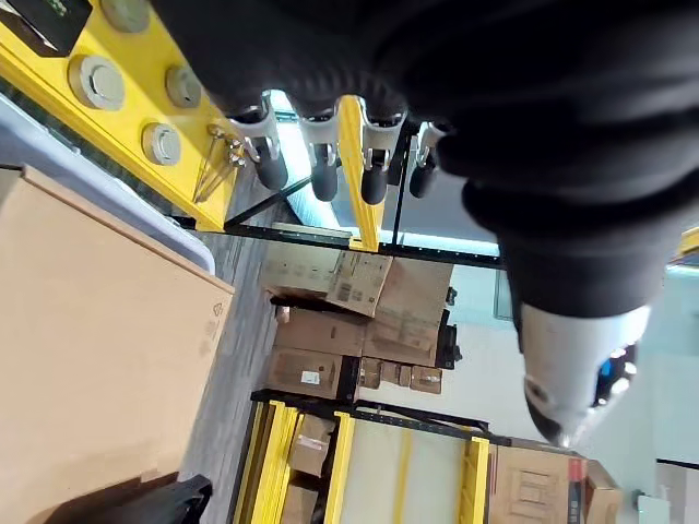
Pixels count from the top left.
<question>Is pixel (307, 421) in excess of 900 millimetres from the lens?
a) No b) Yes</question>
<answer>b</answer>
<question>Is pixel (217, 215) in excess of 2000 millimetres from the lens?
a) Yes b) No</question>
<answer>b</answer>
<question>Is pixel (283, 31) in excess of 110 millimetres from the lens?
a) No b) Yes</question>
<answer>a</answer>
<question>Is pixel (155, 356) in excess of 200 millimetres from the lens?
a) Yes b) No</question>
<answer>a</answer>
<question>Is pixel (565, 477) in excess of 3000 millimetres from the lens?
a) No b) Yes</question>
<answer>a</answer>
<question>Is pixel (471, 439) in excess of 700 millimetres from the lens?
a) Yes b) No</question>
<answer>a</answer>
